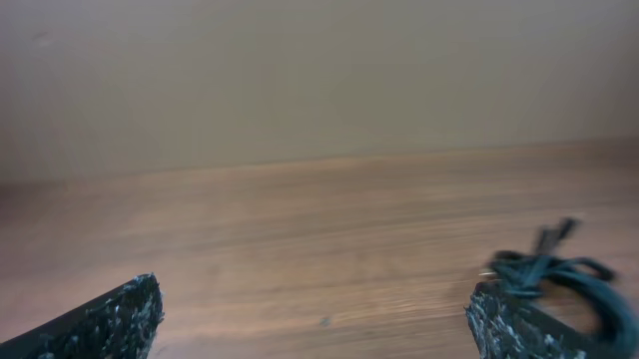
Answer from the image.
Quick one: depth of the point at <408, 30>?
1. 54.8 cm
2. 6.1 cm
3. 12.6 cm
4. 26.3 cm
1. 54.8 cm

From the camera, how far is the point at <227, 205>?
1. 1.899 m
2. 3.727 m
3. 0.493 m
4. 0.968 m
3. 0.493 m

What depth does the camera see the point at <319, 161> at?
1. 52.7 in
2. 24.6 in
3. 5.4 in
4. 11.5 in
2. 24.6 in

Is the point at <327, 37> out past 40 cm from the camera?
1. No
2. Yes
2. Yes

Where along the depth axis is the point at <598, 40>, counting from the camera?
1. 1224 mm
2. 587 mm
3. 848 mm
2. 587 mm

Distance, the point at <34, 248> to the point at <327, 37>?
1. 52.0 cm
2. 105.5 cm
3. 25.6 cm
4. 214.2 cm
1. 52.0 cm

